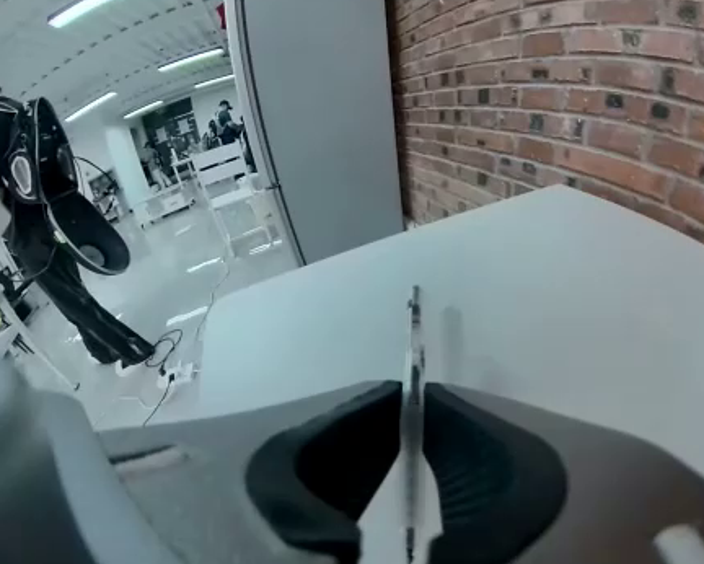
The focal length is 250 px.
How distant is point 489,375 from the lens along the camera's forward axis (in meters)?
0.152

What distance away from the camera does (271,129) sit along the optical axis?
77.6 cm

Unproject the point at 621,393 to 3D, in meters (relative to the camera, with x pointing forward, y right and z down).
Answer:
(0.102, 0.183, 0.089)

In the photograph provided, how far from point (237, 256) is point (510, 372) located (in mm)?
2240

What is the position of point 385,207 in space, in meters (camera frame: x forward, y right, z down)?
(1.073, 0.142, -0.334)

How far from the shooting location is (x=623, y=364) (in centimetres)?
11.4

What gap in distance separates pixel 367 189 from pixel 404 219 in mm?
270

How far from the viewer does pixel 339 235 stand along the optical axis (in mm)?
1085

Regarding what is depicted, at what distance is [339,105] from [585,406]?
39.93 inches

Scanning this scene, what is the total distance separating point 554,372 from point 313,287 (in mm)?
228

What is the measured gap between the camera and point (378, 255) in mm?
280

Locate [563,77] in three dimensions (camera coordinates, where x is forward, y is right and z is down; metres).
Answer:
(0.262, 0.378, -0.397)

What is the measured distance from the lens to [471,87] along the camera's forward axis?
499mm

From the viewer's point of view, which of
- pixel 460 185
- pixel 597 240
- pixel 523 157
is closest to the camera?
pixel 597 240

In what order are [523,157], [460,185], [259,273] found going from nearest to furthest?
[523,157] < [460,185] < [259,273]

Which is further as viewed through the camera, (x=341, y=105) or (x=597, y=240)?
(x=341, y=105)

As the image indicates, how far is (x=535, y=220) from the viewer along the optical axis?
275 mm

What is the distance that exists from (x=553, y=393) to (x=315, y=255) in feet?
3.410

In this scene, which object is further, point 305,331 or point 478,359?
point 305,331

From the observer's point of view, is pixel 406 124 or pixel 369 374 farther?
pixel 406 124

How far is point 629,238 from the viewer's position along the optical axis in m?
0.197

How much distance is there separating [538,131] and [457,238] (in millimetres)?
398

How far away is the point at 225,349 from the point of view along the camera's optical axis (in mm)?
218
